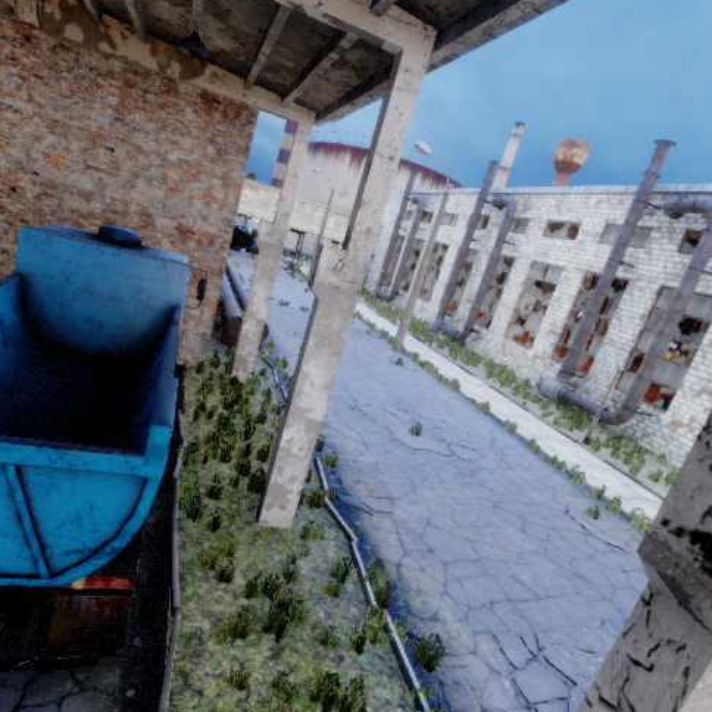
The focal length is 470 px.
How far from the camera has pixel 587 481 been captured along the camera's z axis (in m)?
15.2

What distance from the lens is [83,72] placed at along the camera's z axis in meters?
11.5

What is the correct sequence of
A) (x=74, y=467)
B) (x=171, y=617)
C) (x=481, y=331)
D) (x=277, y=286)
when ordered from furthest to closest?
1. (x=277, y=286)
2. (x=481, y=331)
3. (x=171, y=617)
4. (x=74, y=467)

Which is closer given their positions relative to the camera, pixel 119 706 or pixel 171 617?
pixel 119 706

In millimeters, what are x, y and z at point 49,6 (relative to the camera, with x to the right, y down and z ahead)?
(-6900, -7819, 10317)

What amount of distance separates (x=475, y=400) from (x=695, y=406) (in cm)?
877

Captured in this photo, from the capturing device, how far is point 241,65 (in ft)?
36.6

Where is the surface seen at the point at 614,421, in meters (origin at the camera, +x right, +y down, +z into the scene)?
(11.48, 2.96, 21.79)

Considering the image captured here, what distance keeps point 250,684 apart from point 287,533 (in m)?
2.92

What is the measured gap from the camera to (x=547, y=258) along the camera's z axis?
29324 millimetres

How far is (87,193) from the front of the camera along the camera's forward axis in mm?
12254

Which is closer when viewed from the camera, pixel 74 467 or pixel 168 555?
pixel 74 467

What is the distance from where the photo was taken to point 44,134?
1157 centimetres

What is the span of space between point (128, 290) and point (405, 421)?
972 cm

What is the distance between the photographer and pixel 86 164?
1205 centimetres

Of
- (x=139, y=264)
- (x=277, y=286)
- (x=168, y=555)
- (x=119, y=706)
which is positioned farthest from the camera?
(x=277, y=286)

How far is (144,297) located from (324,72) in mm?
5853

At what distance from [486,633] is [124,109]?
14108mm

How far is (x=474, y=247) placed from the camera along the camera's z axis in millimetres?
36637

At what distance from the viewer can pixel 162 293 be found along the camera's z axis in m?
8.67

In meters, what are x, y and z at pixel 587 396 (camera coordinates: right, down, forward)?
(11.73, 2.10, 24.79)

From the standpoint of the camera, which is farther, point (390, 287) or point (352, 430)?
point (390, 287)

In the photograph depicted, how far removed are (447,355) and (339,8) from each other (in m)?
24.9
